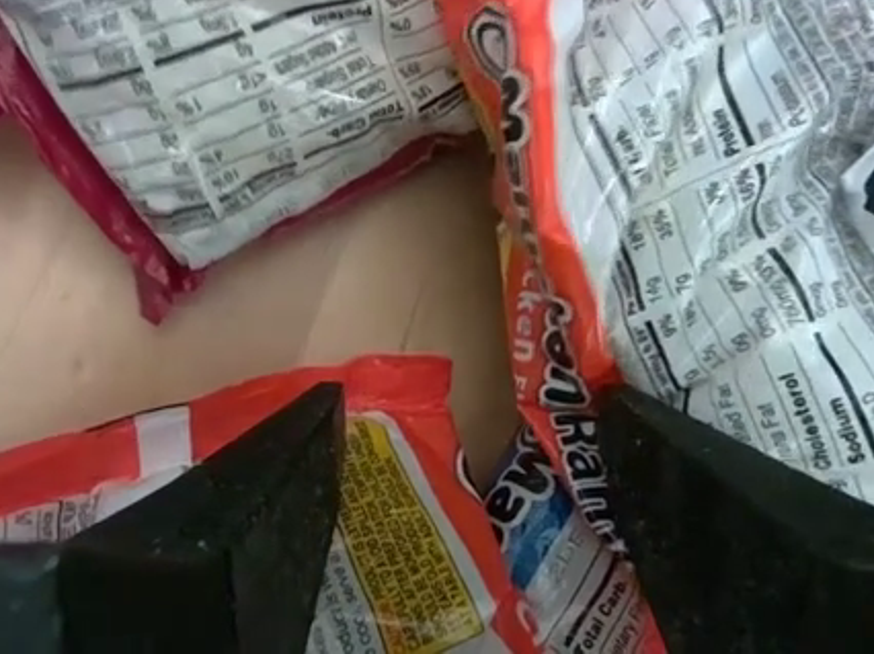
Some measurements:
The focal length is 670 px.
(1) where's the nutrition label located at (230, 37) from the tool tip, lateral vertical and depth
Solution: left: 1.4 inches, then up: 2.3 inches, then forward: 0.3 inches
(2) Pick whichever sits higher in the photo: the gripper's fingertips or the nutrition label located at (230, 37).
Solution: the nutrition label located at (230, 37)
